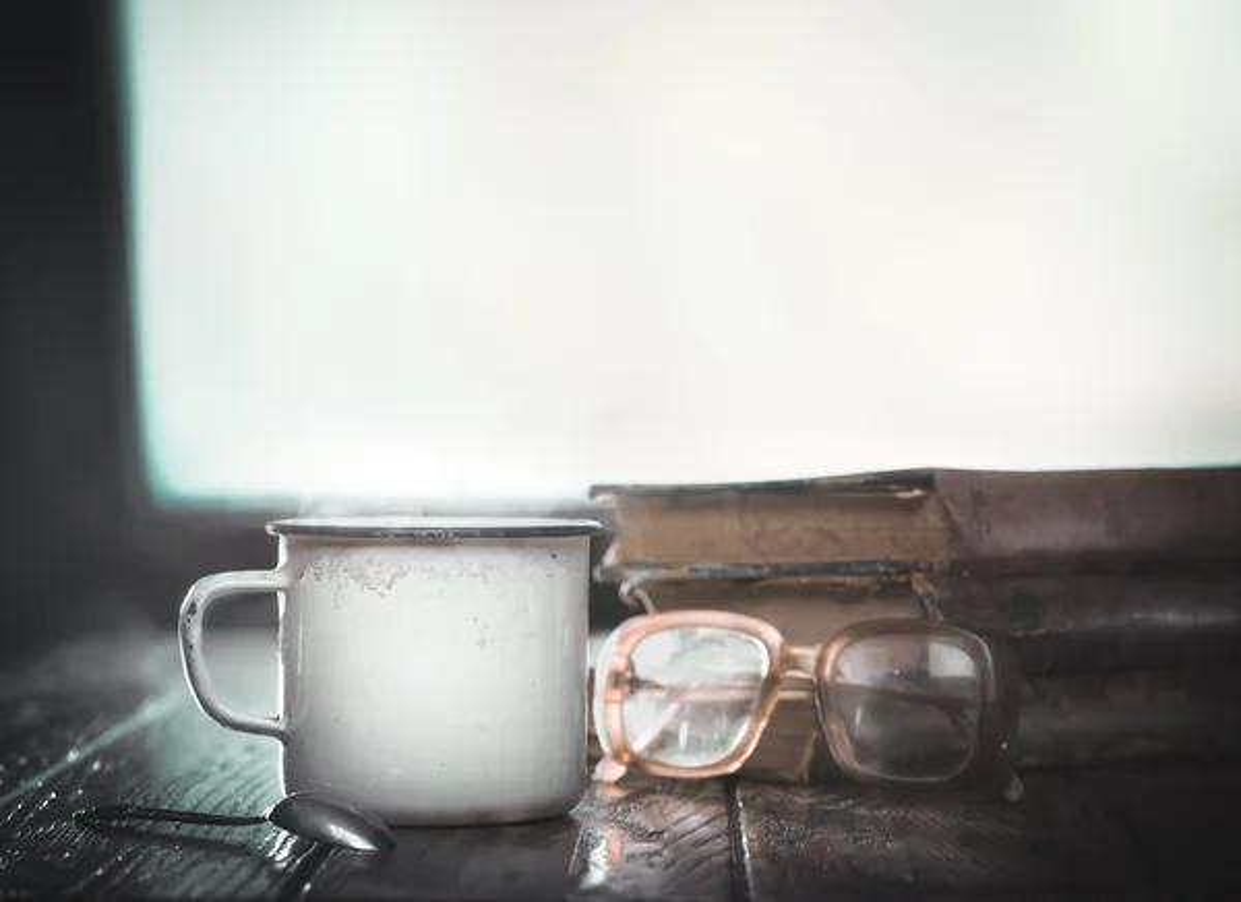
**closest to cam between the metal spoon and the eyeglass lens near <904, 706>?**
metal spoon

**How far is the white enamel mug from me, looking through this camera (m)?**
0.547

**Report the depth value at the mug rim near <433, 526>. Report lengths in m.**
0.551

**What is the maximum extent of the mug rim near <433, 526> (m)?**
0.089

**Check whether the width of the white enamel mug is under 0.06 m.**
No

